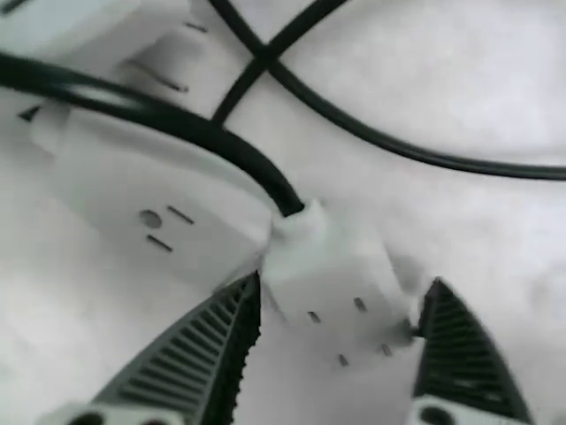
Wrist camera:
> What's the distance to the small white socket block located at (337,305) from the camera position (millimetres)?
About 115 millimetres.
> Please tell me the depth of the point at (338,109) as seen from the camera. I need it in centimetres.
Estimated at 10 centimetres.
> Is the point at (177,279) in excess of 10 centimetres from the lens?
yes
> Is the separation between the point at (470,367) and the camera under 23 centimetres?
yes
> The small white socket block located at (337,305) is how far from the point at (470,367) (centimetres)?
My estimate is 4 centimetres.
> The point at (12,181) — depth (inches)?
5 inches.
